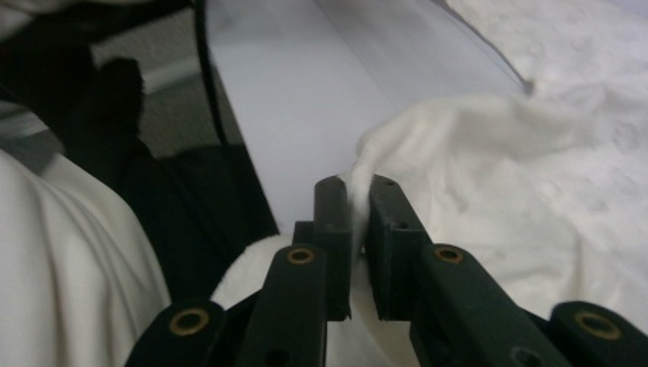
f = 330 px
Which of the point at (494, 155) and the point at (92, 182) is at the greater distance from the camera?
The point at (92, 182) is the more distant one.
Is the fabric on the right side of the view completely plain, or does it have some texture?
It has a faint pattern of small, roundish marks scattered over it.
Camera-to-white cloth seen at (491, 161) range in centimeters? No need to be exact.
20 centimetres from the camera.
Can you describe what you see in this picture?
My dark gripper is holding a fold of white fabric over the edge of a pale, flat surface, with more white fabric at the left and dark shapes and a grey floor beyond.
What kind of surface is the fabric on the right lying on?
It is lying on a smooth, pale, flat surface that looks like a tabletop.
